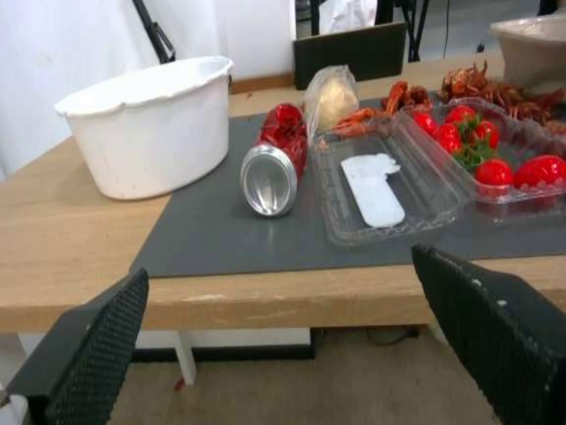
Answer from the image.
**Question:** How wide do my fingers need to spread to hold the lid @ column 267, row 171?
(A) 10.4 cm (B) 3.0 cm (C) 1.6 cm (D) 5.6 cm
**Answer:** (D) 5.6 cm

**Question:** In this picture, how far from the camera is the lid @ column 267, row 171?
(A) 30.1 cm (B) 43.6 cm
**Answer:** (A) 30.1 cm

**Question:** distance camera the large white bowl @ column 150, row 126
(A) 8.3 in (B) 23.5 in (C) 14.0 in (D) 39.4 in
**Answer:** (C) 14.0 in

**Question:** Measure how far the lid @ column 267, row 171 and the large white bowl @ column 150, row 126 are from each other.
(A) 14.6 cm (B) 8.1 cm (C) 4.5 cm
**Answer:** (A) 14.6 cm

